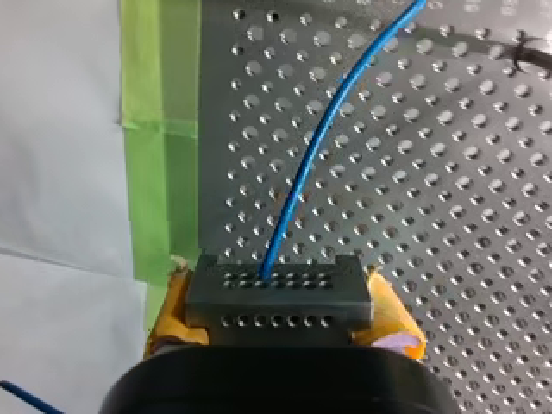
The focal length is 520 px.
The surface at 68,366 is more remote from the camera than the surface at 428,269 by 3.2 inches.
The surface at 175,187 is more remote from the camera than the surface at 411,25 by 2.2 inches.
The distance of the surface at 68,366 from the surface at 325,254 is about 9.8 inches.
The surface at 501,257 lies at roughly 13.8 inches from the camera.
